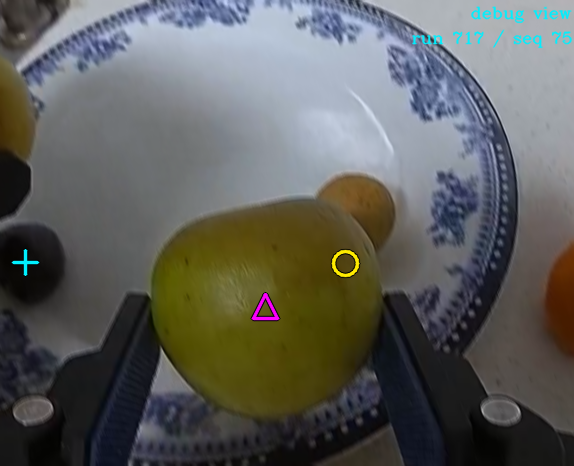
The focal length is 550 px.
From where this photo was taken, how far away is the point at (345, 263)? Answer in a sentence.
Measured from the camera, the point at (345, 263) is 10.0 centimetres away.

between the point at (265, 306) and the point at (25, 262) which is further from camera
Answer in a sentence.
Between the point at (265, 306) and the point at (25, 262), the one lying at greater depth is the point at (25, 262).

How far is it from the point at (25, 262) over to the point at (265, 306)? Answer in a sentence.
The distance of the point at (25, 262) from the point at (265, 306) is about 10.4 centimetres.

